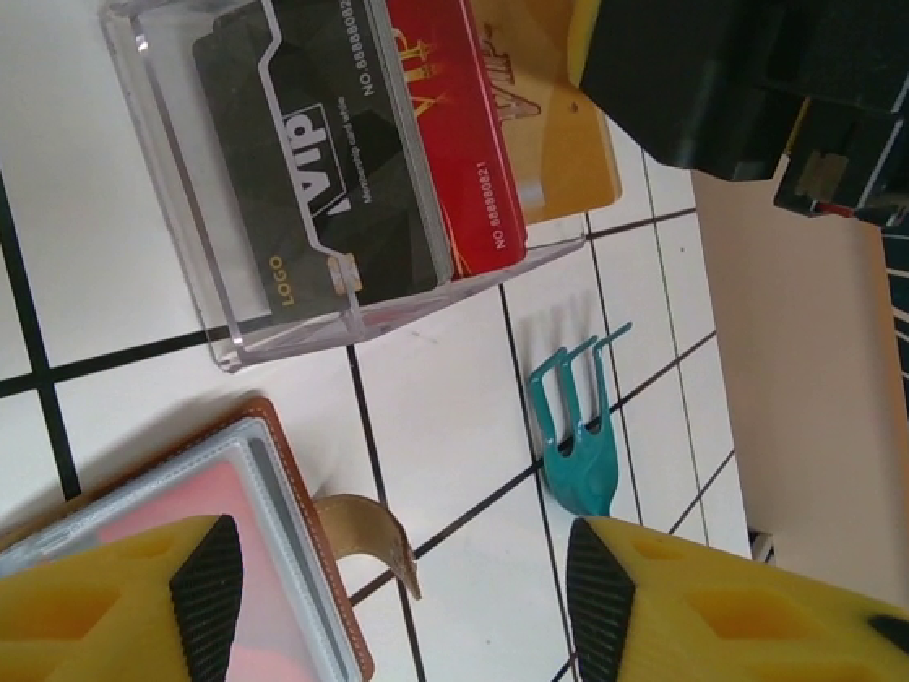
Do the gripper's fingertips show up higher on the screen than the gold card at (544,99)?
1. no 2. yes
1.
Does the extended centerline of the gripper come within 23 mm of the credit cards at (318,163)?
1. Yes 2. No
2.
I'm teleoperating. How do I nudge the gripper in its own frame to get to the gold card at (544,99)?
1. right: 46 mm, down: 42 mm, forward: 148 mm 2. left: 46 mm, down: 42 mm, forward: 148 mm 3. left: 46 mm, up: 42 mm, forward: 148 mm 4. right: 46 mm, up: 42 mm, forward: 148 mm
4.
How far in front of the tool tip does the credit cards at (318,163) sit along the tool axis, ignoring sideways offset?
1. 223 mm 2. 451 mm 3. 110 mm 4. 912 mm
3.
